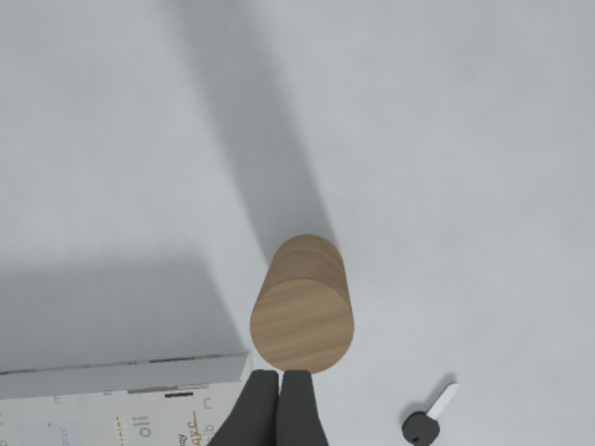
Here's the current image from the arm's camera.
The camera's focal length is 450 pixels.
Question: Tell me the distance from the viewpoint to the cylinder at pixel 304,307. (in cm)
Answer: 16.5

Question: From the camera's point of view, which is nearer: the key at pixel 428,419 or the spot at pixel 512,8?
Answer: spot at pixel 512,8

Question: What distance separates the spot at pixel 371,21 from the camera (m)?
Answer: 0.212

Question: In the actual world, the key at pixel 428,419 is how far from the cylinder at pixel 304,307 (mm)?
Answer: 134

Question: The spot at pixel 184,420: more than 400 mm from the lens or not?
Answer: No.

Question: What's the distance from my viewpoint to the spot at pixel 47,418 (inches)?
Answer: 9.0

